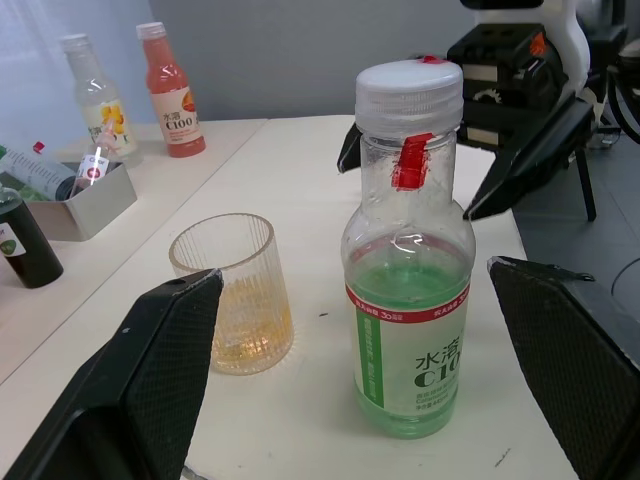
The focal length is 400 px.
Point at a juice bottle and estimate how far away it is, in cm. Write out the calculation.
Position in the image: (167, 84)
Edge pixels: (151, 94), (188, 83)
Apparent span = √((188 − 151)² + (94 − 83)²) = 39 px
Actual span ≈ 6.0 cm
Distance from the camera = focal length × actual span / apparent span = 400 × 6.0 / 39 = 61.5 cm
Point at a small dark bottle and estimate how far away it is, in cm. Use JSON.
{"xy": [25, 247], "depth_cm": 35.9}
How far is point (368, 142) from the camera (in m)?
0.151
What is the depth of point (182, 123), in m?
0.614
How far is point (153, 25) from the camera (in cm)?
56.6
